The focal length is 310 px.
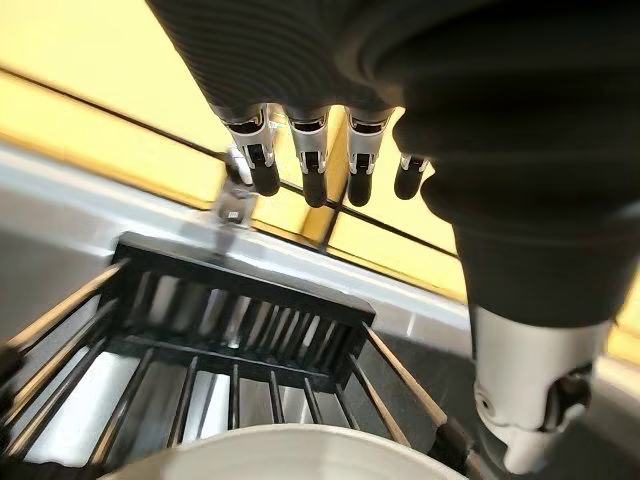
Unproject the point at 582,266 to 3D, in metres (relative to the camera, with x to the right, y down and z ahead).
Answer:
(0.044, 0.001, 0.054)

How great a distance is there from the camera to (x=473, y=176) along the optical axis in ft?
0.18

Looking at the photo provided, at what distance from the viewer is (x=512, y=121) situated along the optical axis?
46 mm

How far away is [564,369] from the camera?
0.07m

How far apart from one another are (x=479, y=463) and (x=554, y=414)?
4.7cm

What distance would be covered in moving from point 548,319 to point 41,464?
15.2 centimetres

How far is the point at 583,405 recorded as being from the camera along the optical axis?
0.08 m

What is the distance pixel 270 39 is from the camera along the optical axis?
0.06 metres

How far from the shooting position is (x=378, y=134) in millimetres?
131

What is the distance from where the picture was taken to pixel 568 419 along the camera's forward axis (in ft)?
0.26

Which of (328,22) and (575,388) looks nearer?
(328,22)

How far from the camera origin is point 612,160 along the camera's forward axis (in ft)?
0.14

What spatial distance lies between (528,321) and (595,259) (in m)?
0.02

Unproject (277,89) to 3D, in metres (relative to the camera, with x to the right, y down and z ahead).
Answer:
(-0.012, -0.040, 0.074)

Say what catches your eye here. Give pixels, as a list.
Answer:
- rack (240, 309)

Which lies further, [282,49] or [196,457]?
[196,457]

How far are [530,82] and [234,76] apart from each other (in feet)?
0.20

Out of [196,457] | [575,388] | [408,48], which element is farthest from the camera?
[196,457]
